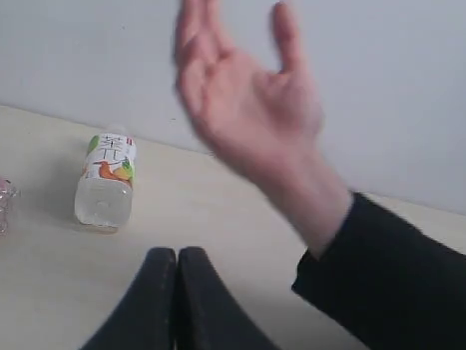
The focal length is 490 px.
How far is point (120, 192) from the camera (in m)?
0.534
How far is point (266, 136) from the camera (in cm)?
32.2
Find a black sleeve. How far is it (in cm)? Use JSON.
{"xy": [415, 296], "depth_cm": 31.5}
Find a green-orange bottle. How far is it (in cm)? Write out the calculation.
Pixel: (106, 181)
Edges: (80, 177), (133, 183)
Span in the image = √((133 - 80)² + (183 - 177)²) = 53 px
Actual span ≈ 5.9 cm
Depth = focal length · actual span / span in the image = 490 · 5.9 / 53 = 54.5 cm
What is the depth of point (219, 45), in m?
0.339
